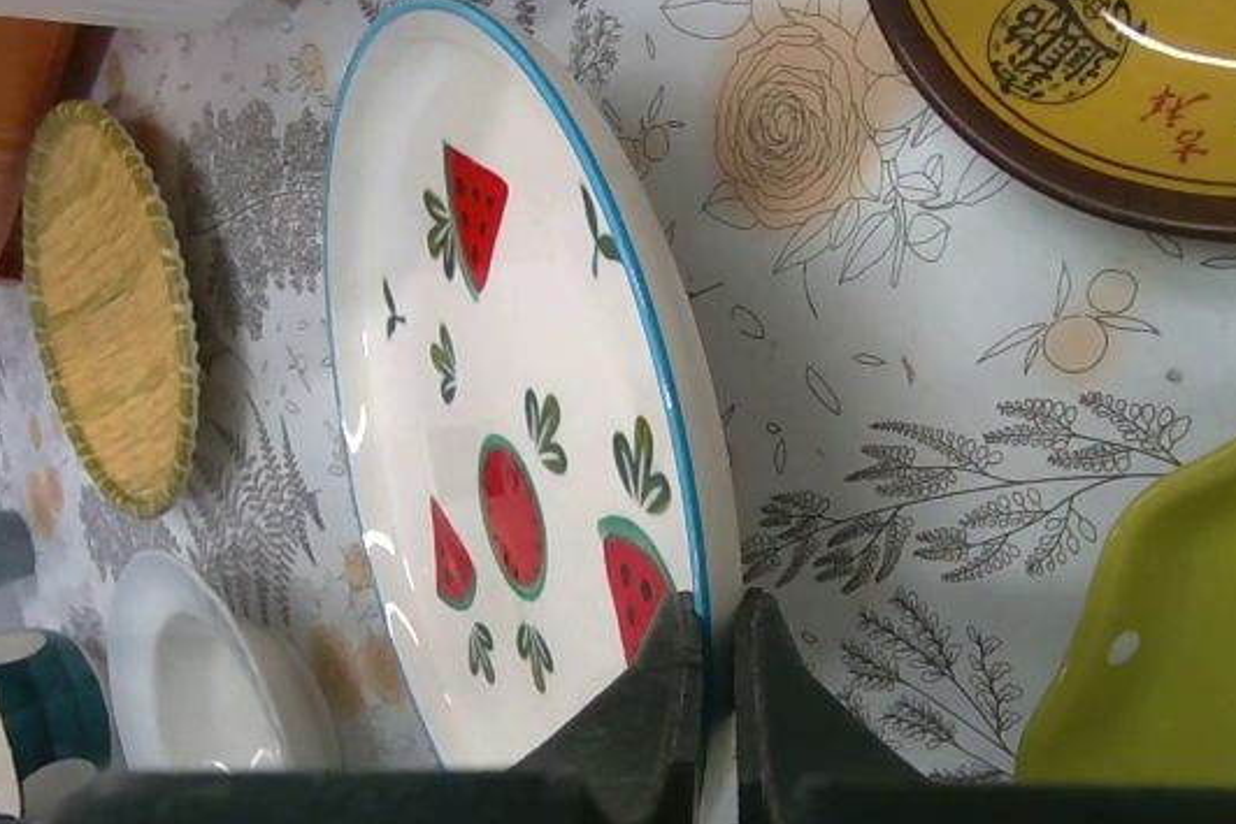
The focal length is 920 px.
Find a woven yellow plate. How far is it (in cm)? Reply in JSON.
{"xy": [105, 268], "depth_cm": 41.6}
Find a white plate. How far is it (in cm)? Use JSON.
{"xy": [533, 425], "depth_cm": 20.9}
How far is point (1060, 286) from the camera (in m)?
0.165
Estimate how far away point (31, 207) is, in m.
0.425
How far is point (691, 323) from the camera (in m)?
0.134
